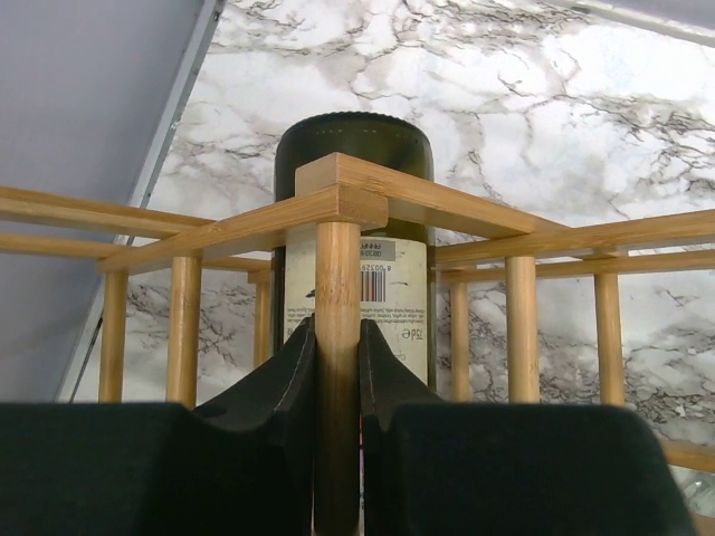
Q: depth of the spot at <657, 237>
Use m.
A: 0.155 m.
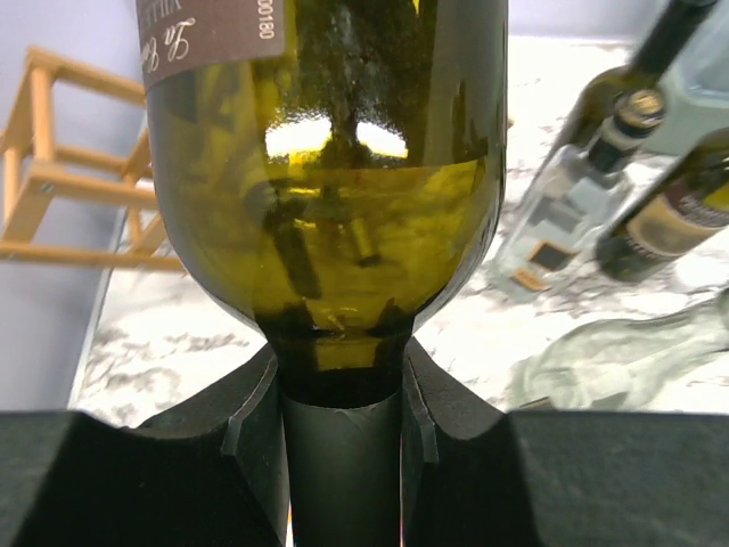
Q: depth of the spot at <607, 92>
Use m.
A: 0.377 m.
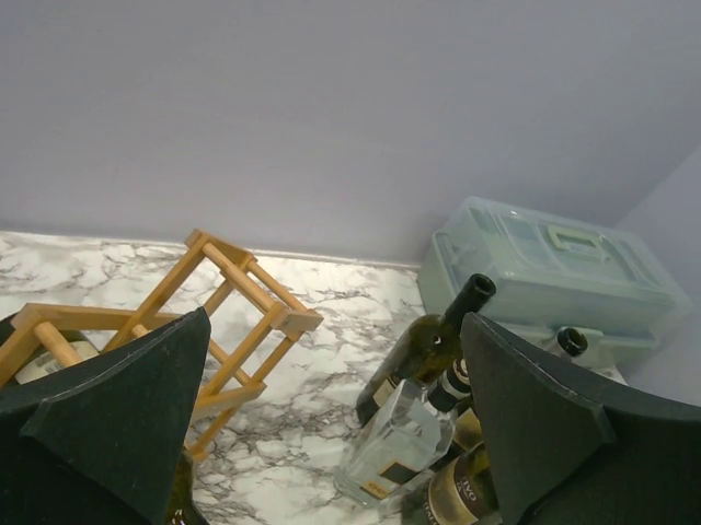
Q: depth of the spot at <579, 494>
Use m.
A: 0.073 m.
